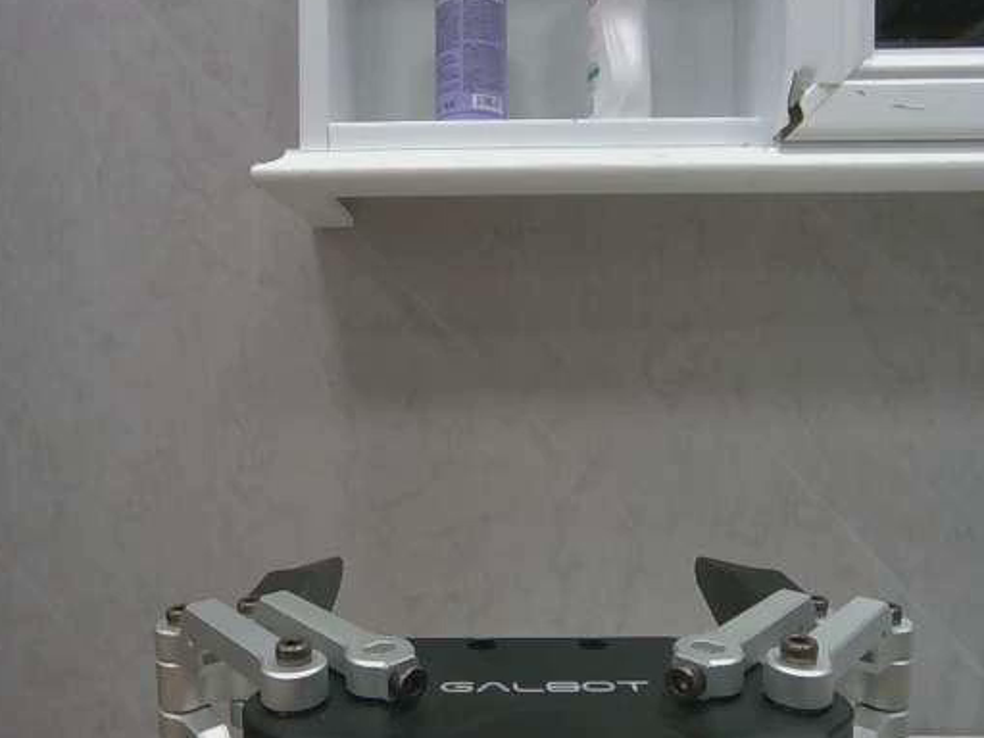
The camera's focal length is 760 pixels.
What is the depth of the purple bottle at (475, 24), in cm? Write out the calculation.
Actual size ≈ 4.2 cm
Edge pixels: (437, 24), (506, 24)
Apparent size = 506 - 437 = 69 px
Distance = focal length × actual size / apparent size = 760 × 4.2 / 69 = 46.3 cm
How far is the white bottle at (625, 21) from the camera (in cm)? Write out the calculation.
Actual size ≈ 3.4 cm
Edge pixels: (590, 23), (646, 21)
Apparent size = √((646 - 590)² + (23 - 21)²) = 56 px
Distance = focal length × actual size / apparent size = 760 × 3.4 / 56 = 46.1 cm
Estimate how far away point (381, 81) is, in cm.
53.3
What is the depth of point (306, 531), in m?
0.551
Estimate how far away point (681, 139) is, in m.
0.429
